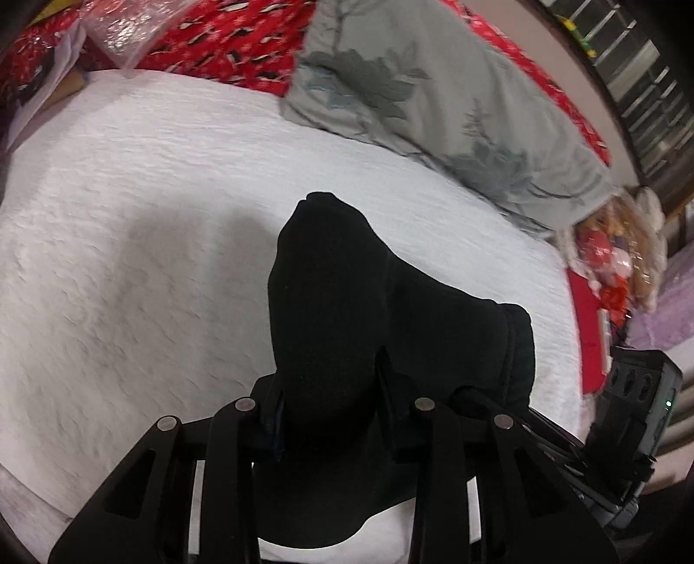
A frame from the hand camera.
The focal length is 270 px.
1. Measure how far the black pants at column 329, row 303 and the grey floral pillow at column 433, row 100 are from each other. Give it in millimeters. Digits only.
336
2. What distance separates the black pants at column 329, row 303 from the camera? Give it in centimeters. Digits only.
10.1
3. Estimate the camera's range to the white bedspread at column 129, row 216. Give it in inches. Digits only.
7.3
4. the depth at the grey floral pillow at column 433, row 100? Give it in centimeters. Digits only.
27.6
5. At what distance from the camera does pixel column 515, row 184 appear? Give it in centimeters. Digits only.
37.2
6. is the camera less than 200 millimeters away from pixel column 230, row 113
Nope.
